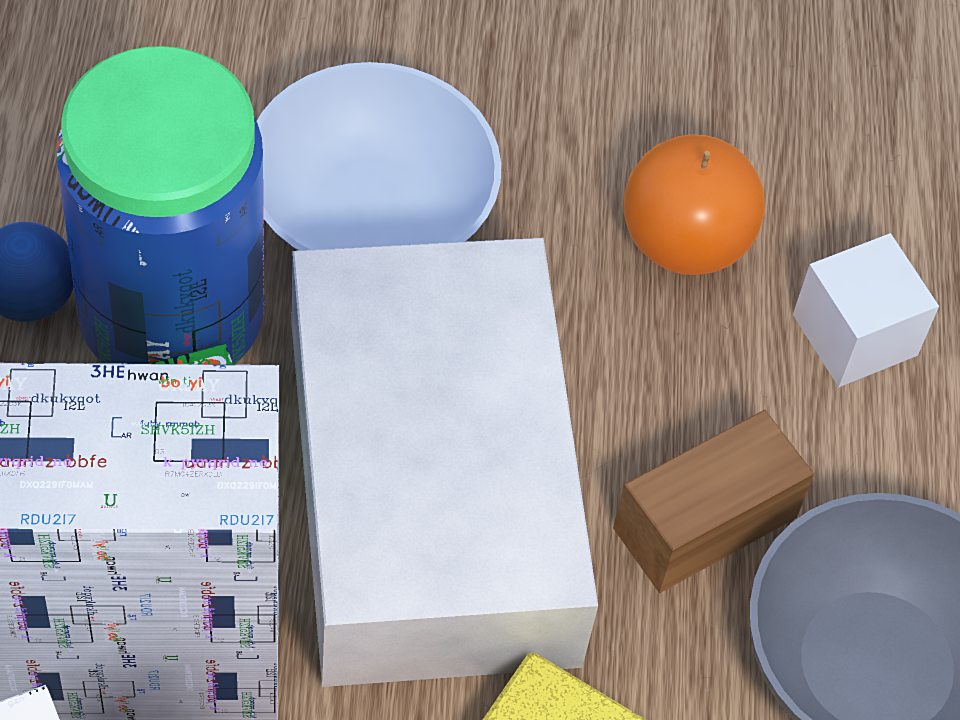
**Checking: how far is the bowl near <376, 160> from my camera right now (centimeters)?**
110.7 centimetres

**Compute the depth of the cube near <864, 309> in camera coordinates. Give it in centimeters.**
103.9 centimetres

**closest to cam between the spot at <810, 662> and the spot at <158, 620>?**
the spot at <158, 620>

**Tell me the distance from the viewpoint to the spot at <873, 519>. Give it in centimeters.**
100.1 centimetres

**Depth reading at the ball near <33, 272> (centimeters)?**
102.2 centimetres

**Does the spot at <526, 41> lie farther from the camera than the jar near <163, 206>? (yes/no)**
yes

